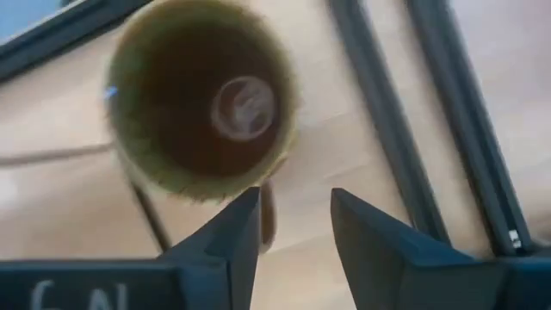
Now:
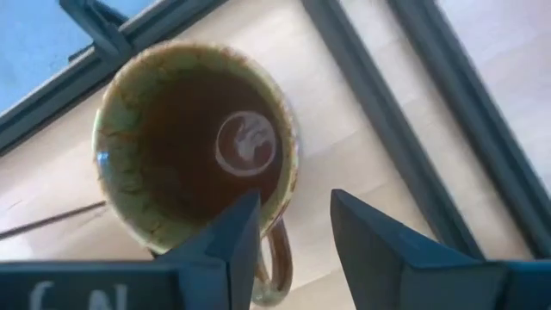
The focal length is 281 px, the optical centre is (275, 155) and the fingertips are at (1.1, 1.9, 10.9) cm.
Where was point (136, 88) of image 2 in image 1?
[149, 33]
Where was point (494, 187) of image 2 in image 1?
[467, 175]
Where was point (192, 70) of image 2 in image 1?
[205, 23]
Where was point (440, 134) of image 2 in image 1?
[427, 123]
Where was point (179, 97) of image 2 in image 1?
[188, 49]
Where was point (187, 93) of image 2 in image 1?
[196, 46]
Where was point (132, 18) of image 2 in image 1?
out of view
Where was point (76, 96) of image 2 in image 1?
[76, 38]
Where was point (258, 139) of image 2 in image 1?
[256, 107]
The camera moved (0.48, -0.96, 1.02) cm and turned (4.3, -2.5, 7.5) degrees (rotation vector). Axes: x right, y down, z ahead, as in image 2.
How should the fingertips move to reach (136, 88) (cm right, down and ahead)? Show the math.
Match in image 1: (149, 33)
Lens distortion: small
With the camera's turn undone = (149, 33) rotated by (-4.3, 2.5, -7.5) degrees = (154, 75)
Shift in x = 154 - 136 = 18 px
Pixels from centre = 154 - 275 = -121 px
Depth = (focal length * move right - pixels from centre * move ahead) / shift = (281 * 0.48 - (-121) * 1.02) / 18 = (134.88 - (-123.42)) / 18 = 258.3 / 18 = 14.4 cm
Right of the camera = (x - centre x) * depth / focal length = (136 - 275) * 14.4 / 281 = -7.1 cm
Down from the camera = (y - centre y) * depth / focal length = (88 - 155) * 14.4 / 281 = -3.4 cm
Offset = (right, down, depth) - fingertips = (-7.1, -3.4, 14.4) - (1.1, 1.9, 10.9) = (-8.2, -5.3, 3.5) cm
Would closing now pinch that exact spot? no
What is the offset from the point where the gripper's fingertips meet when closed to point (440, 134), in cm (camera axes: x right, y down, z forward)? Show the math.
Match in image 1: (427, 123)
Lens distortion: small, but the parallax is too slight for a reliable depth
Depth ≈ 19.6 cm
Right of the camera = (x - centre x) * depth / focal length = (440 - 275) * 19.6 / 281 = 11.5 cm
Down from the camera = (y - centre y) * depth / focal length = (134 - 155) * 19.6 / 281 = -1.5 cm
Offset = (right, down, depth) - fingertips = (11.5, -1.5, 19.6) - (1.1, 1.9, 10.9) = (10.4, -3.4, 8.7) cm
Would closing now pinch that exact spot? no
